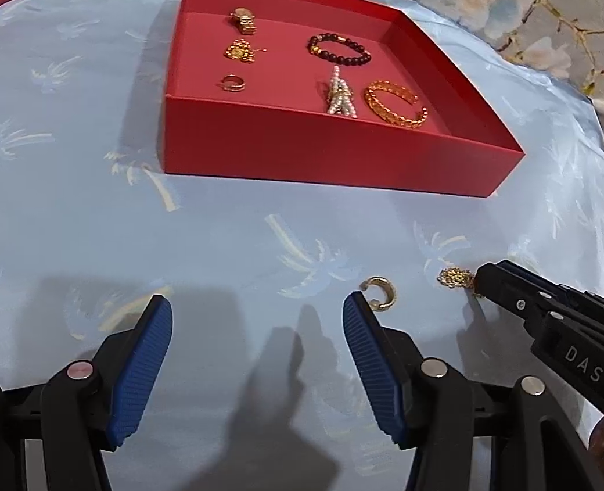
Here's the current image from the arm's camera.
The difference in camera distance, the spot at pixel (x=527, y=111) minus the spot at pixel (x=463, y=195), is 13.5 cm.
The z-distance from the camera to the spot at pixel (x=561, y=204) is 29.6 cm.
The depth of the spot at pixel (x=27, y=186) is 14.0 cm.
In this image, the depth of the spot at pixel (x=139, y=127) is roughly 18.7 cm.
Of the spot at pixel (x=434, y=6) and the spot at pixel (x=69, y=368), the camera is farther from the spot at pixel (x=434, y=6).
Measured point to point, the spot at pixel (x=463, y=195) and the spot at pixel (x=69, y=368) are 25.6 cm apart.
